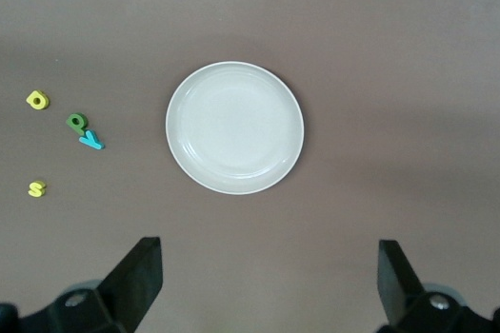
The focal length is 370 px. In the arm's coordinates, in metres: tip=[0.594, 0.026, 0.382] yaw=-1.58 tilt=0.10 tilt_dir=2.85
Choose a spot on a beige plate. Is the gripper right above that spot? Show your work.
Beige plate: at (235, 127)
Going straight down, the gripper lands at: (294, 101)
Offset right in the picture ≈ -0.089 m
Offset up in the picture ≈ -0.042 m
Picture right, in the arm's axes = (cos(yaw), sin(yaw)) = (cos(-1.58), sin(-1.58)) = (-0.009, -1.000)
Picture up, in the arm's axes = (-sin(yaw), cos(yaw)) = (1.000, -0.009)
Move = offset right × picture right + offset up × picture up = -0.089 × (-0.009, -1.000) + (-0.042) × (1.000, -0.009) = (-0.041, 0.089) m
New position = tip + move = (0.594, 0.026) + (-0.041, 0.089) = (0.553, 0.115) m
Distance to move = √((-0.041)² + 0.089²) = 0.098 m
Lined up (within 0.02 m)? 0.098 ≥ 0.02, so no
